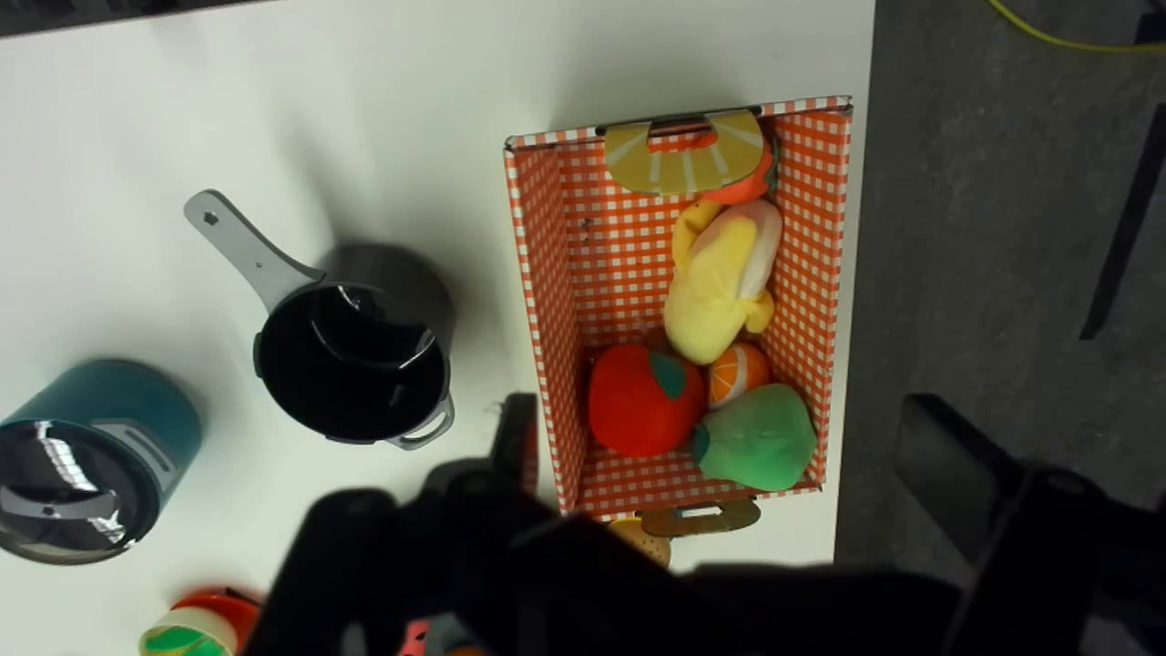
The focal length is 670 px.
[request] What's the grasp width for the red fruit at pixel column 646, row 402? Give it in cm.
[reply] 8.2
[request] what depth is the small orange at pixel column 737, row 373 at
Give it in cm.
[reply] 46.9
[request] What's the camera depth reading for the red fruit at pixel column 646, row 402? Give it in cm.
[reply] 43.8
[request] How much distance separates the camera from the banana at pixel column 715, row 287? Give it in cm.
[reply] 41.5
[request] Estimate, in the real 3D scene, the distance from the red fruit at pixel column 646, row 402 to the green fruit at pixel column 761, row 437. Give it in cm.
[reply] 7.5
